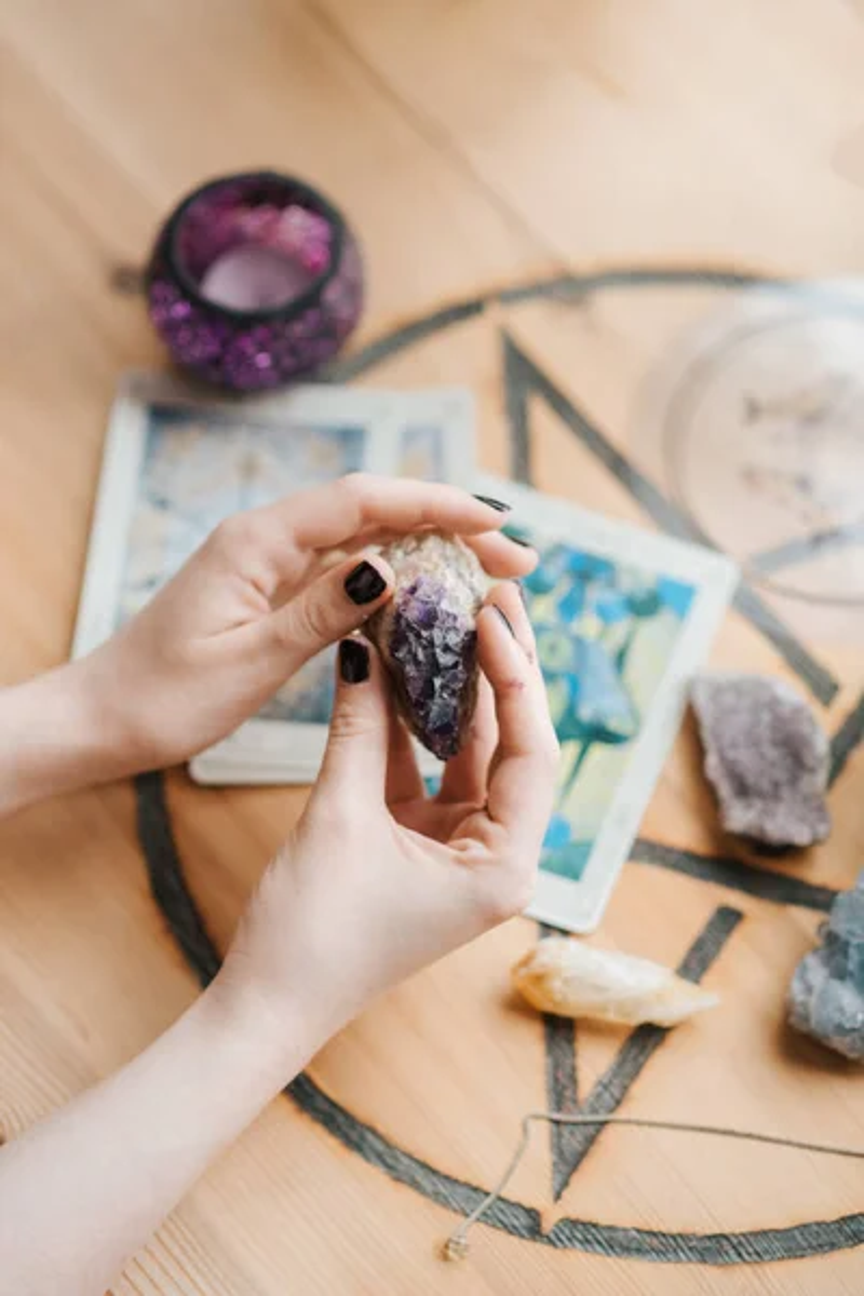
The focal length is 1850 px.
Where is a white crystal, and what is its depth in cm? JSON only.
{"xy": [605, 986], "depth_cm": 50.2}
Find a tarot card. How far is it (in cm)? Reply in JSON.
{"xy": [608, 681], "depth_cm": 54.6}
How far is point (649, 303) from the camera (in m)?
0.59
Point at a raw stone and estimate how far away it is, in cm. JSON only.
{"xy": [433, 636], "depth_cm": 45.8}
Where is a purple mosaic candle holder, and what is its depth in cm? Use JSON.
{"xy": [253, 281], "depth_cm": 57.2}
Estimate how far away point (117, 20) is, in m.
0.61
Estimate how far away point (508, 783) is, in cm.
46.3
